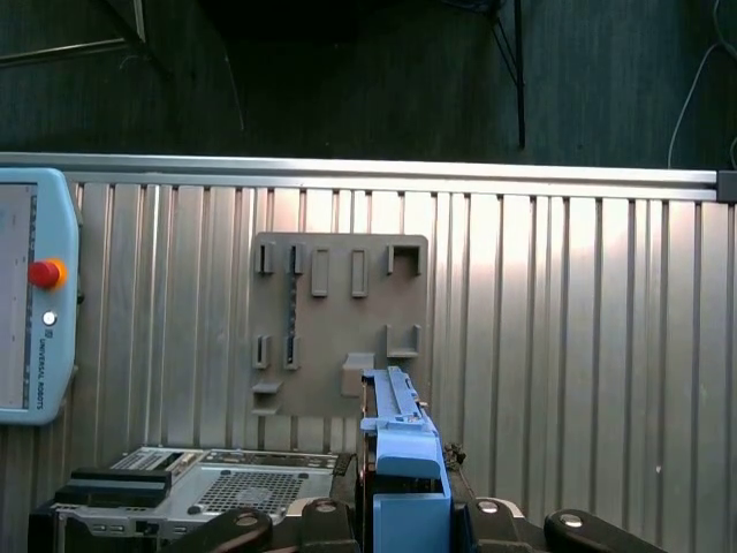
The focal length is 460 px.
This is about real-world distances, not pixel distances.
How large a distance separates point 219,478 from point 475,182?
0.434m

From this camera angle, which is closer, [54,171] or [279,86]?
[54,171]

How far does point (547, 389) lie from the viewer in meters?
0.541

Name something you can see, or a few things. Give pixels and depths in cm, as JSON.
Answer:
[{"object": "disk", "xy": [401, 445], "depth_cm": 12.8}, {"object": "teach pendant", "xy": [36, 301], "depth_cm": 51.2}]

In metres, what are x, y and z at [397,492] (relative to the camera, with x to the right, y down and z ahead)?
(0.008, 0.058, 0.124)

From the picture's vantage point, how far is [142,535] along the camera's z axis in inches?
14.71

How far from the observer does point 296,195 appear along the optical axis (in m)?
0.553

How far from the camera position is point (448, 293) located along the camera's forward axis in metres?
0.547

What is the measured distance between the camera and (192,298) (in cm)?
55.2

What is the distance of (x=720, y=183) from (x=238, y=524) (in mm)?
650

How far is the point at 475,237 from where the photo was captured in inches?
21.58

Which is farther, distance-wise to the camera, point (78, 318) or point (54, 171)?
point (78, 318)

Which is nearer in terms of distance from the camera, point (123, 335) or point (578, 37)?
point (123, 335)

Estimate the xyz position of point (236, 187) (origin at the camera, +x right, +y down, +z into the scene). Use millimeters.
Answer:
(-161, -115, 554)

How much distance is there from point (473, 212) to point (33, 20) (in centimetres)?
162.9

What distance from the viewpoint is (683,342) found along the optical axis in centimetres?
53.9

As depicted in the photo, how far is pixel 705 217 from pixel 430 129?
929mm

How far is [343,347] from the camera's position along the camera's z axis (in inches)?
21.15
